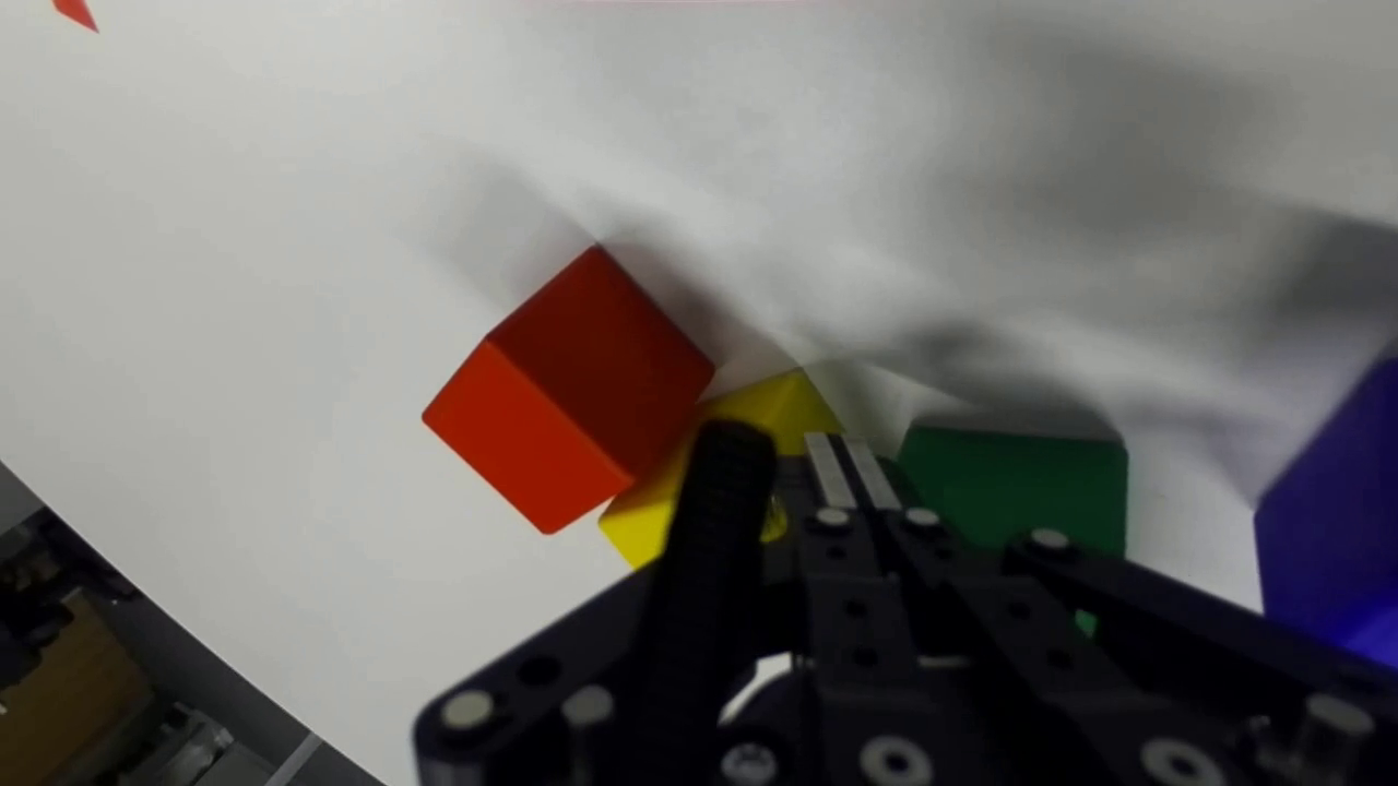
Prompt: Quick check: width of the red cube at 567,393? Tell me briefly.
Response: It measures about 6.8 cm.

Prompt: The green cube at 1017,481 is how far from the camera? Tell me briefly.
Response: Approximately 17.4 cm.

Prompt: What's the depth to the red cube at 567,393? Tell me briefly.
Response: Depth: 18.3 cm.

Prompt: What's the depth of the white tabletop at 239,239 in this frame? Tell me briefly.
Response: The white tabletop sits about 28.8 cm away.

